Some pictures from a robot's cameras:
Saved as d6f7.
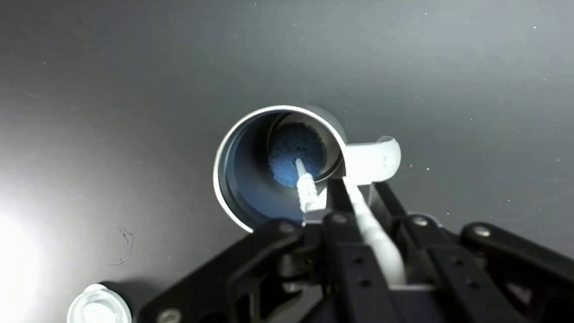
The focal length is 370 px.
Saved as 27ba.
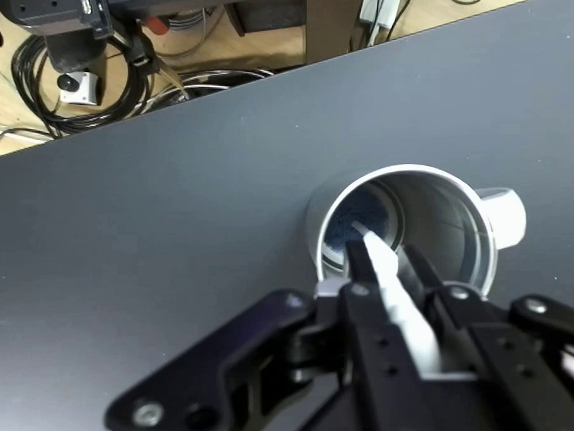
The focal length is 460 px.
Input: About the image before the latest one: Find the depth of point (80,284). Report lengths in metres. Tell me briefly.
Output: The camera is separated from point (80,284) by 0.525 m.
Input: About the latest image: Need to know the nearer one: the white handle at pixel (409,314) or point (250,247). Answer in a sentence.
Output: Looking at the white handle at pixel (409,314) and point (250,247), what sits nearer the lens is the white handle at pixel (409,314).
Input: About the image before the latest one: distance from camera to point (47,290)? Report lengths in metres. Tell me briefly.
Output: Point (47,290) is at a depth of 0.532 m.
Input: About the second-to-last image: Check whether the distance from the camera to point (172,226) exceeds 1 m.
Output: nope
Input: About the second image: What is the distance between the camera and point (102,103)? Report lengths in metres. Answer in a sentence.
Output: Seen from the camera, point (102,103) lies at a depth of 1.234 m.
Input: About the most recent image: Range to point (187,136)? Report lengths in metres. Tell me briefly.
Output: The distance from the camera to point (187,136) is 0.450 m.
